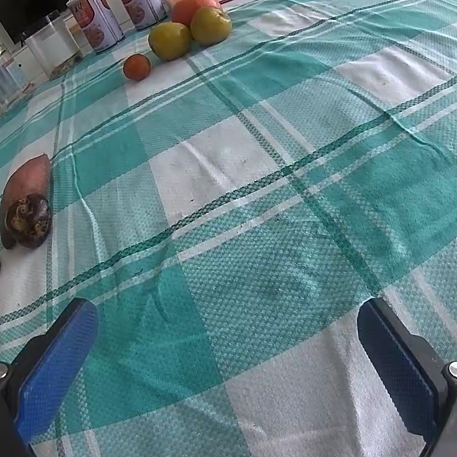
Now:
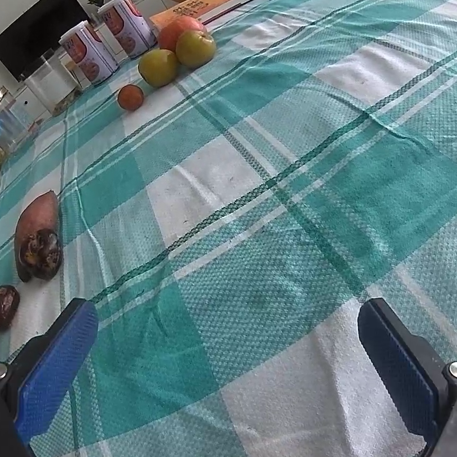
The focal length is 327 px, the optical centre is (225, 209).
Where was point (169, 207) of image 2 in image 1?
[174, 184]
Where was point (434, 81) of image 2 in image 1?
[454, 93]
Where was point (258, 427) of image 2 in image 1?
[264, 425]
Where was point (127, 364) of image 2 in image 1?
[120, 348]
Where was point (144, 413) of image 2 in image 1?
[137, 404]
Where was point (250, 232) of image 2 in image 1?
[263, 219]
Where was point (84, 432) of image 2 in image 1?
[68, 420]
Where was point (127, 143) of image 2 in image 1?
[130, 113]
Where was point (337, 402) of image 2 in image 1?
[349, 403]
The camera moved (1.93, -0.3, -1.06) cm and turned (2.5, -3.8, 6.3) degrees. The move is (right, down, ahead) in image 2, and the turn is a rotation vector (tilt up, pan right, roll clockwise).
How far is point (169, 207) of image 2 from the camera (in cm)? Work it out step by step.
Same point in image 1: (174, 184)
Lens distortion: small
Without the rotation = (174, 184) rotated by (-2.5, 3.8, -6.3) degrees = (194, 203)
Disparity in x = 194 − 169 = 25 px
Pixels from centre = 194 − 225 = -31 px
Depth = (focal length × move right − pixels from centre × move ahead) / disparity = (327 × 1.93 − (-31) × (-1.06)) / 25 = (631.11 − 32.86) / 25 = 598.25 / 25 = 23.9 cm
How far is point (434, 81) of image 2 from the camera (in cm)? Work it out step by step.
Same point in image 1: (454, 93)
Lens distortion: too large to triangulate
Depth by eye ≈ 19.1 cm
